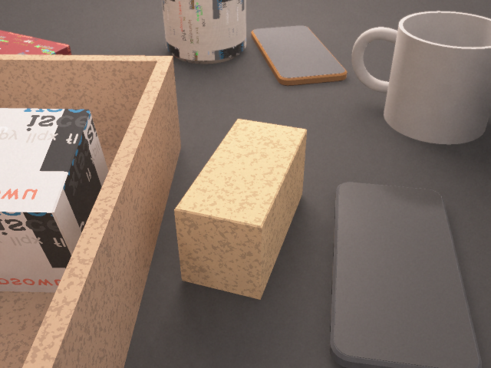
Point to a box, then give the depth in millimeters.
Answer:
[242, 208], 263 millimeters

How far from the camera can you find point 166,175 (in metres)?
0.351

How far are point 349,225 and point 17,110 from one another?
20.1cm

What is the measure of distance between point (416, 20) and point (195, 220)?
281mm

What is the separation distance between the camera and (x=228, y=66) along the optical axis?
21.14 inches

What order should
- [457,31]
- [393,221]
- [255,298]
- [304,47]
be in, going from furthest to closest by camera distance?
[304,47] > [457,31] > [393,221] > [255,298]

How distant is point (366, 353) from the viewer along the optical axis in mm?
244

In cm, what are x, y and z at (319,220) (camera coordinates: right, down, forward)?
(4.8, 2.4, 33.6)

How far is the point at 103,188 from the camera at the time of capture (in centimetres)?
23.8

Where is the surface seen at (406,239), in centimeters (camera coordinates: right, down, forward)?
(9.6, 3.3, 30.8)

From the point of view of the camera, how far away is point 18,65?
36.4cm

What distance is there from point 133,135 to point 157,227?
0.230ft

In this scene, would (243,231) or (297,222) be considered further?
(297,222)

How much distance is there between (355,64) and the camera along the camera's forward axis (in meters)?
0.449

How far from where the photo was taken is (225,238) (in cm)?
26.3

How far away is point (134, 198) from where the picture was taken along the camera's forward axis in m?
0.264

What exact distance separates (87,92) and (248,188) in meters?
0.166

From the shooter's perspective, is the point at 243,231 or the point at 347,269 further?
the point at 347,269
